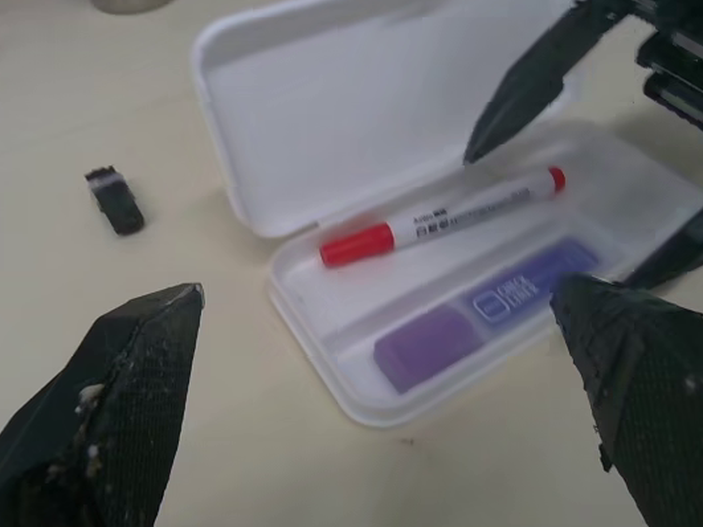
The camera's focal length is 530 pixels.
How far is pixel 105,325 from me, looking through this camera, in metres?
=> 0.075 metres
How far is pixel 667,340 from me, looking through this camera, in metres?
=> 0.072 metres
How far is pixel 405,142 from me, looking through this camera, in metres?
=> 0.242 metres
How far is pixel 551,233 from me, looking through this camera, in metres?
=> 0.247 metres
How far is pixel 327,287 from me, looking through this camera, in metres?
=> 0.225 metres
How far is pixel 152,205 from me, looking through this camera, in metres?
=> 0.263 metres
